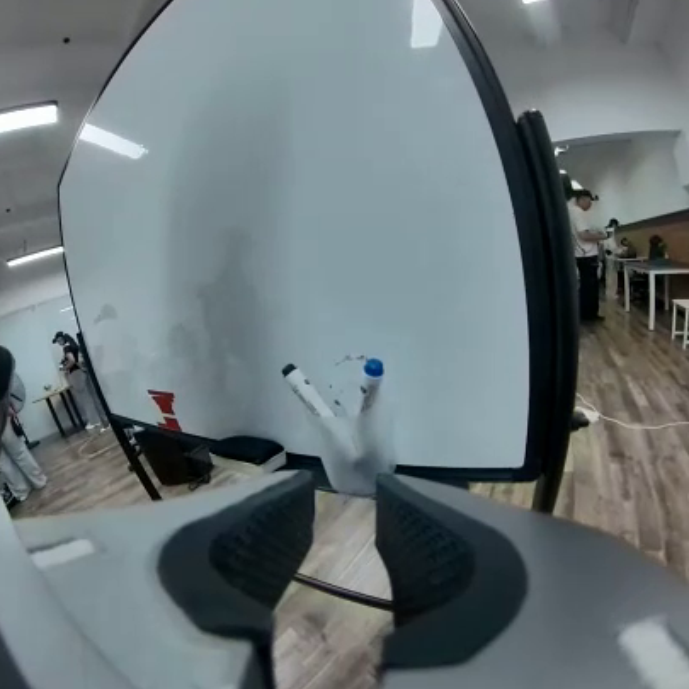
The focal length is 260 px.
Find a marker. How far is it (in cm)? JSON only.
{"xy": [301, 387], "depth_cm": 24.0}
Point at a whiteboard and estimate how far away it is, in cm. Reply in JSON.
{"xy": [283, 186], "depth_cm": 24.8}
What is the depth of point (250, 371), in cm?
34.5
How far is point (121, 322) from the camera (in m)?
0.485
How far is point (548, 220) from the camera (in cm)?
15.9
